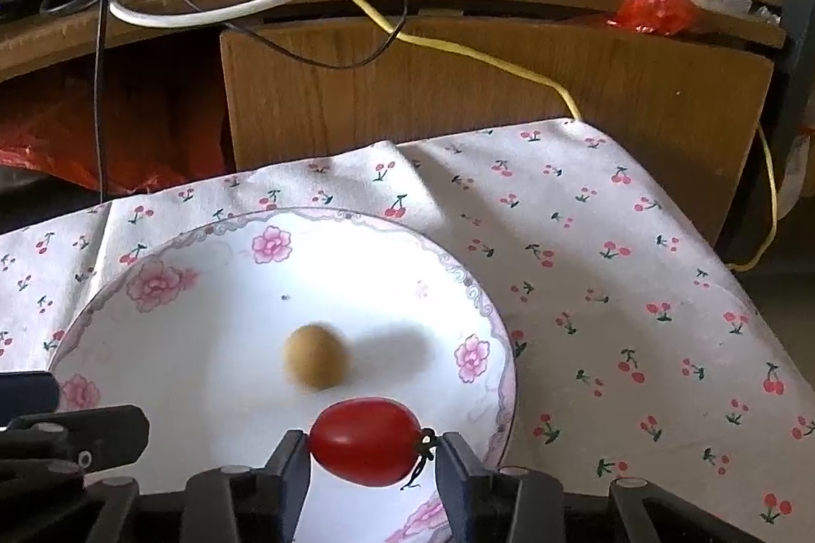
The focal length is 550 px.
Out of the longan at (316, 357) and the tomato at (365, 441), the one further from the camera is the longan.
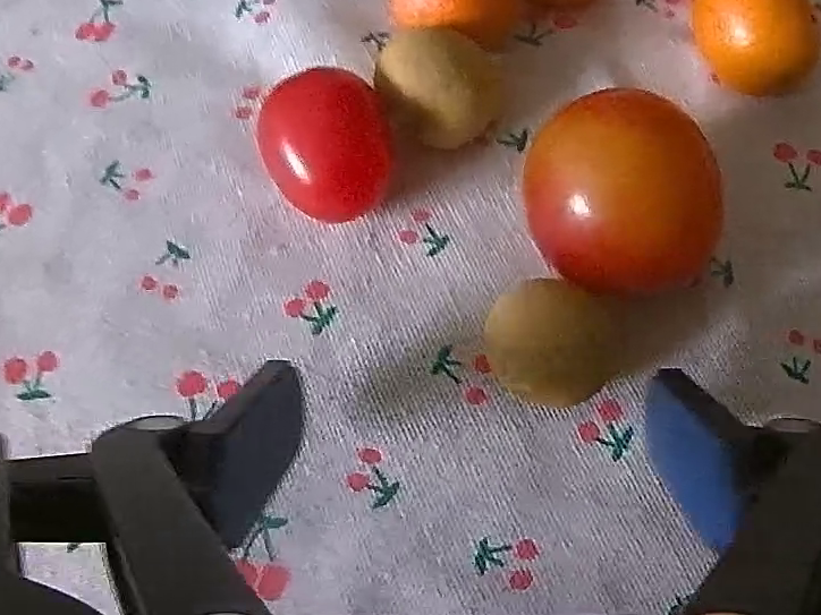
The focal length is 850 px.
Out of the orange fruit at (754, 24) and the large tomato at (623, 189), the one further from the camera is the orange fruit.
